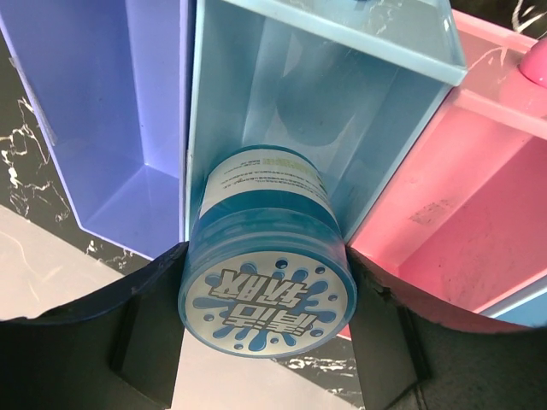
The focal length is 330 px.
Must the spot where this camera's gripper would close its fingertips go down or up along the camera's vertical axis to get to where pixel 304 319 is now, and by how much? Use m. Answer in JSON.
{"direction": "down", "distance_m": 0.021}

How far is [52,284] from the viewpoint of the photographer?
15.00 inches

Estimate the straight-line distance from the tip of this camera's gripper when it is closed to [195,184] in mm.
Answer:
46

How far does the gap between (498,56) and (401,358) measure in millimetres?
115

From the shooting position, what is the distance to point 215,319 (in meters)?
0.118

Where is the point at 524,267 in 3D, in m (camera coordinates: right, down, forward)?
(0.107, 0.026, 0.141)

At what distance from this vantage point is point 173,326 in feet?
0.356

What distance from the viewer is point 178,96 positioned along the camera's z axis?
20.0 cm

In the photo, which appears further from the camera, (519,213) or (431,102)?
(519,213)

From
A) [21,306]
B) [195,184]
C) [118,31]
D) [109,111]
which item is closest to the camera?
[195,184]

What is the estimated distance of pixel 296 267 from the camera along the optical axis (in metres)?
0.106

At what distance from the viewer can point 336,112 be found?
6.90 inches

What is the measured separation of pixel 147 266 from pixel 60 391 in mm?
55

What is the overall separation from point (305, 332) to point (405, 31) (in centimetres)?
10.4

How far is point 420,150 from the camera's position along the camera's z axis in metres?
0.180

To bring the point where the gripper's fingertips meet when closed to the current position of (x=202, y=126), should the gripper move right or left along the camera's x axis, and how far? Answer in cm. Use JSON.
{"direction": "left", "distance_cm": 2.6}

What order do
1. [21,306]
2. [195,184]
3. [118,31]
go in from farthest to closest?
[21,306]
[118,31]
[195,184]

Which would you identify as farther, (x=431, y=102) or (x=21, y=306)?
(x=21, y=306)

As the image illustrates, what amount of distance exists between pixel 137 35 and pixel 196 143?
9.3cm

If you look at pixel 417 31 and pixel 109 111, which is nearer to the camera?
pixel 417 31

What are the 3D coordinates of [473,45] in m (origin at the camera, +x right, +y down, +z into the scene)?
(0.075, -0.061, 0.124)

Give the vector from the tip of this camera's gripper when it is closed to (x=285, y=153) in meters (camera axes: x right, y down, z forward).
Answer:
(0.007, -0.044, 0.003)

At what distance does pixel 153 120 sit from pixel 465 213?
0.202 metres

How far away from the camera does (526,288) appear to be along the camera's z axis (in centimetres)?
13.9

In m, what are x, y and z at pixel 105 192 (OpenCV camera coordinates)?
(-0.110, -0.010, 0.215)

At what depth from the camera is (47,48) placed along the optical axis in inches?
5.56

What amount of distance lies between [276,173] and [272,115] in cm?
6.4
